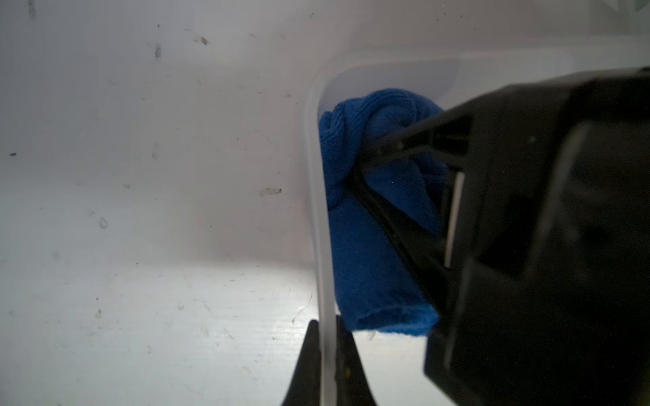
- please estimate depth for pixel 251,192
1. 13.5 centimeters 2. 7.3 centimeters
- 1
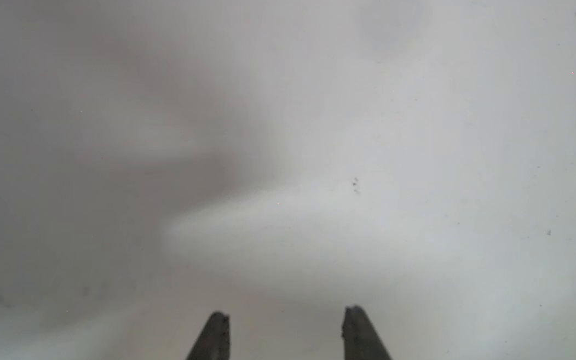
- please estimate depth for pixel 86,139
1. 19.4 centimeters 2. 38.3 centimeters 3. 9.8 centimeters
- 3
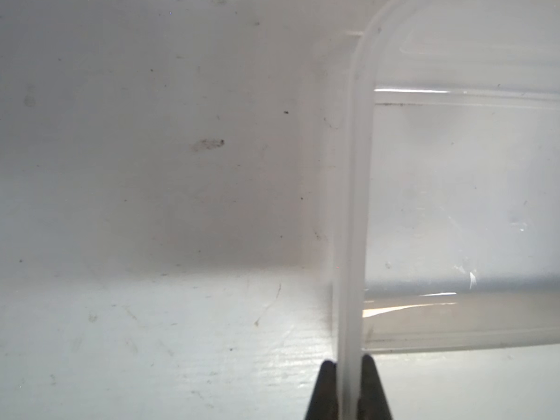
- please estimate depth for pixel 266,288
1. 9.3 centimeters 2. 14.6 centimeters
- 2
